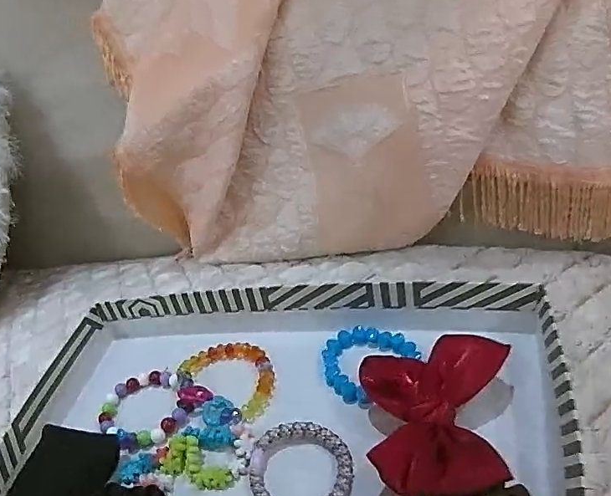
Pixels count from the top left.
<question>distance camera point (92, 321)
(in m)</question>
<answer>Its depth is about 0.377 m.</answer>
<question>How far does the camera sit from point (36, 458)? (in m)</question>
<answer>Maybe 0.248 m.</answer>
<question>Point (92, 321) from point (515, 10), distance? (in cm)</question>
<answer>Close to 37.9 cm.</answer>
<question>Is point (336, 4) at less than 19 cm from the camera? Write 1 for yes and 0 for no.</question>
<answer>0</answer>
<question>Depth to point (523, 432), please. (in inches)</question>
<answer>Maybe 9.5 in.</answer>
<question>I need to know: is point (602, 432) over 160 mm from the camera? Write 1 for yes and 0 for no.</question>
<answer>1</answer>
